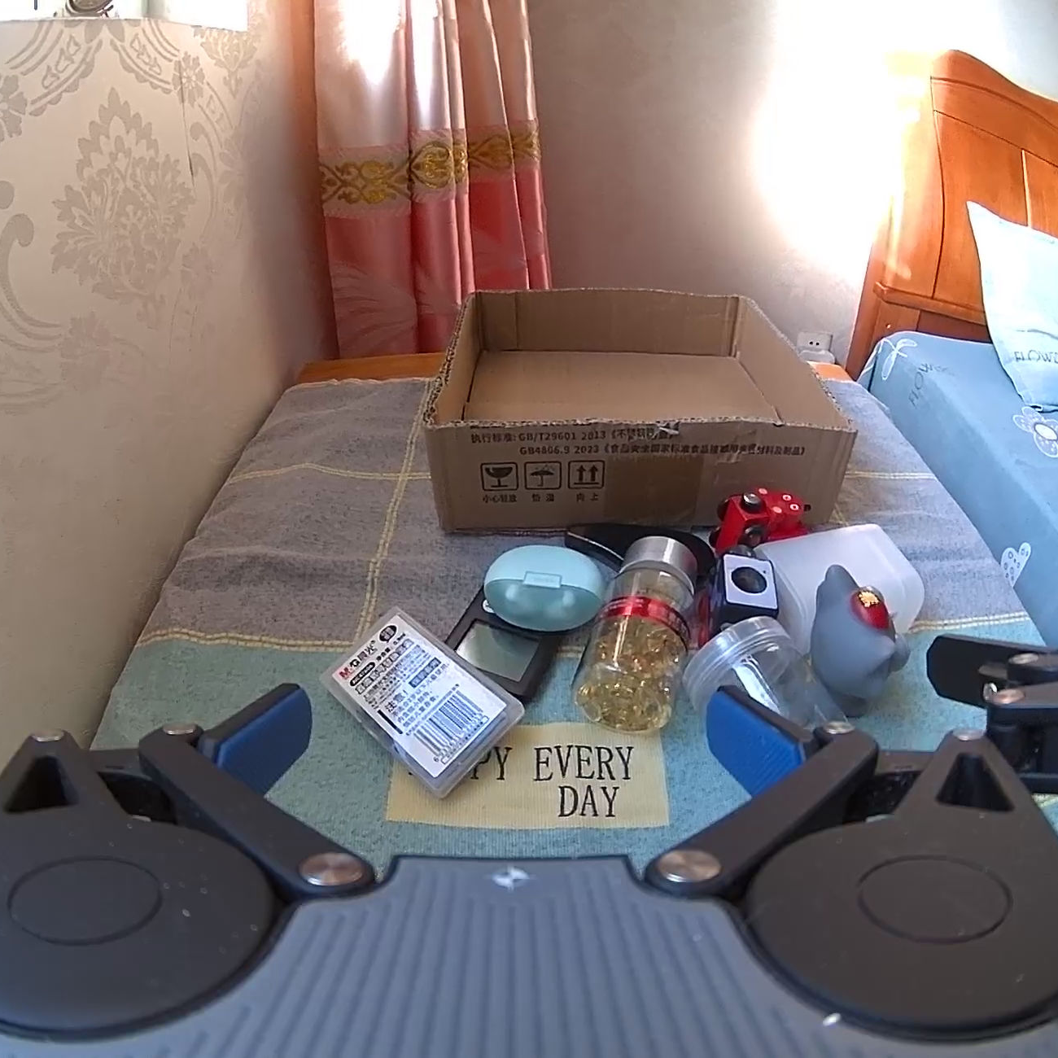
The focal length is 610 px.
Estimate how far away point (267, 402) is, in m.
0.525
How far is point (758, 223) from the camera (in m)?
1.032
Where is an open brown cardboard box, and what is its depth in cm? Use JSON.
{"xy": [640, 465], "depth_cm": 32.8}
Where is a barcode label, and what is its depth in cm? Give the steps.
Pixel: (421, 701)
Opposite edges: (382, 731), (455, 655)
Apparent span = sqrt((455 - 382)^2 + (731 - 655)^2) = 105 px
Real span ≈ 4.8 cm
Distance = focal length * real span / apparent span = 610 * 4.8 / 105 = 27.9 cm
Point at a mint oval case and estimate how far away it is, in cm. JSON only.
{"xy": [544, 587], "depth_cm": 29.0}
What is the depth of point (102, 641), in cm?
29.2
